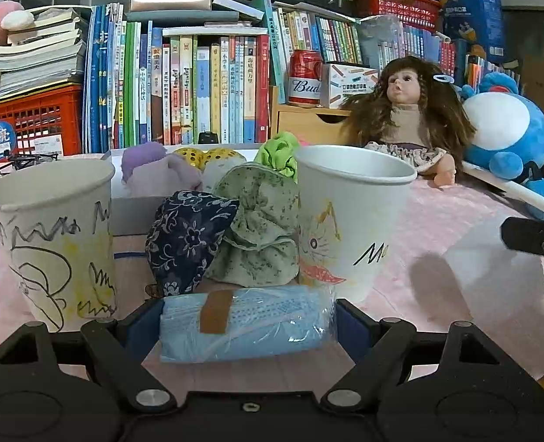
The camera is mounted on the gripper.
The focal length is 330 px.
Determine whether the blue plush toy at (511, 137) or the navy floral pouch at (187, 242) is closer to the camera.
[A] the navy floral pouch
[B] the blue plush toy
A
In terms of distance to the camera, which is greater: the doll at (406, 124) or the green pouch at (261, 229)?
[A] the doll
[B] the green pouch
A
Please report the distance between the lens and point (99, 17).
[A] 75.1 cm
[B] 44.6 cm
B
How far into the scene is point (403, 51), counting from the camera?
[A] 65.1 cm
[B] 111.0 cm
A
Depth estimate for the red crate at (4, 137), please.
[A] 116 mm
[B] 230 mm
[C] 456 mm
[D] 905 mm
C
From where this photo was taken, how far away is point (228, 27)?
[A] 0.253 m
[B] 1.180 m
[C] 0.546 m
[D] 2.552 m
C
